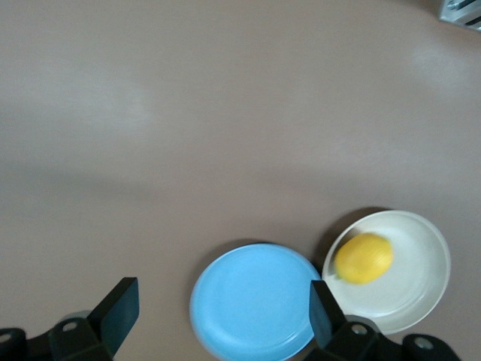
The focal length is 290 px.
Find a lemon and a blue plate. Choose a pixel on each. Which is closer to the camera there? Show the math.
Lemon: at (363, 259), depth ~ 38.9 cm
Blue plate: at (249, 301), depth ~ 44.9 cm
Compare the depths: 38.9 < 44.9
Closer: lemon
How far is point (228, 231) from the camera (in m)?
0.44
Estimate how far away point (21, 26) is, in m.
0.38
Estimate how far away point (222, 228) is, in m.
0.44
